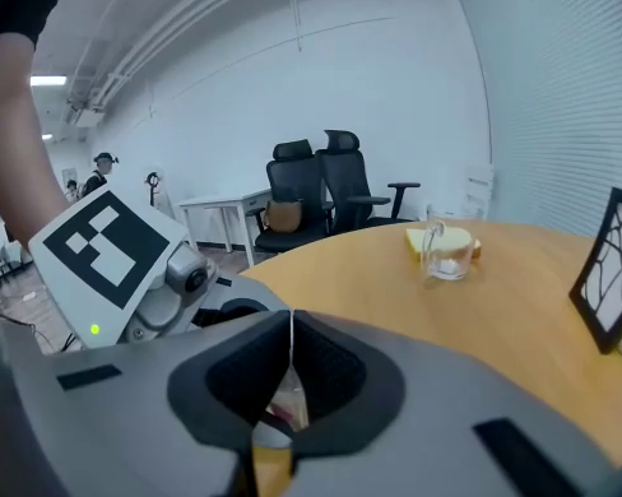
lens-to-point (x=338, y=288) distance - 0.3 metres.
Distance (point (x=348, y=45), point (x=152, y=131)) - 3.0 metres.
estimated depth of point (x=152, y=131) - 2.1 metres.
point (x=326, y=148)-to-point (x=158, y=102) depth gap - 0.6 metres.
